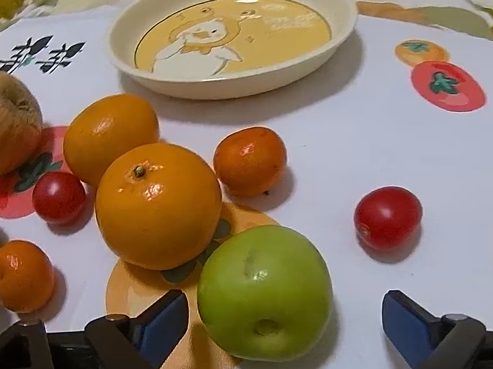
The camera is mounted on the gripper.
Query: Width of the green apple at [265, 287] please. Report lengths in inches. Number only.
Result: 1.9
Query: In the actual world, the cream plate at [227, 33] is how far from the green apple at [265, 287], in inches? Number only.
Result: 9.7
